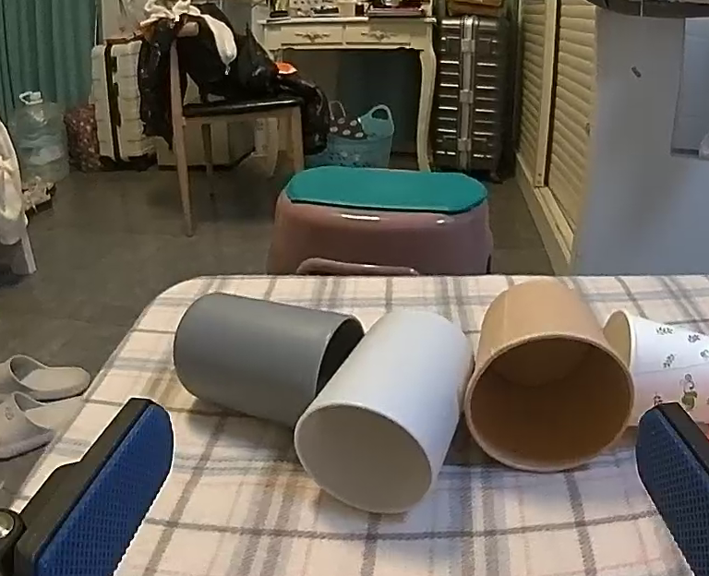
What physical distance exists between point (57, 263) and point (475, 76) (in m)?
1.773

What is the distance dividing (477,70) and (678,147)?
120.9cm

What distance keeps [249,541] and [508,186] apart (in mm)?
2307

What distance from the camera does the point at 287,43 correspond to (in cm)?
227.4

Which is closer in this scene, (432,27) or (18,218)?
(18,218)

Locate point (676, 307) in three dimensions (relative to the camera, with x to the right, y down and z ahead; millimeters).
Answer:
(276, 21, 436)

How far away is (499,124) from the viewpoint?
2.302 meters

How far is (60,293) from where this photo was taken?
5.132 feet

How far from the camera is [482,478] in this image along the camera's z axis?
0.958ft

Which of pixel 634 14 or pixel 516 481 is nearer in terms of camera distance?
pixel 516 481

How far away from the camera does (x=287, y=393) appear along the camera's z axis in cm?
30.0

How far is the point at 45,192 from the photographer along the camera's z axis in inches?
89.52

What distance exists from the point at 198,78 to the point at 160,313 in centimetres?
151.2

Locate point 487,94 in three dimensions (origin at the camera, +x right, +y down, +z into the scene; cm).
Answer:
(55.4, -80.9, 224.2)

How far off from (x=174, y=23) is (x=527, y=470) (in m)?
1.734

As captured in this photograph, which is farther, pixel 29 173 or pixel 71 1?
pixel 71 1

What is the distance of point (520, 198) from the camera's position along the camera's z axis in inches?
88.34

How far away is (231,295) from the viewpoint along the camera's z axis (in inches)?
13.62

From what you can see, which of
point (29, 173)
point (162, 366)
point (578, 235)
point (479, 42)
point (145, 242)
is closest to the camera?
point (162, 366)

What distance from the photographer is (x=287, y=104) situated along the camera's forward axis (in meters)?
1.742

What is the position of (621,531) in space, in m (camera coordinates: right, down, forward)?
(0.132, 0.126, 0.247)

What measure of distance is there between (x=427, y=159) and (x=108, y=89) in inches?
63.81

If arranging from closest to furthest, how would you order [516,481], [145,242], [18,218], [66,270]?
[516,481], [18,218], [66,270], [145,242]
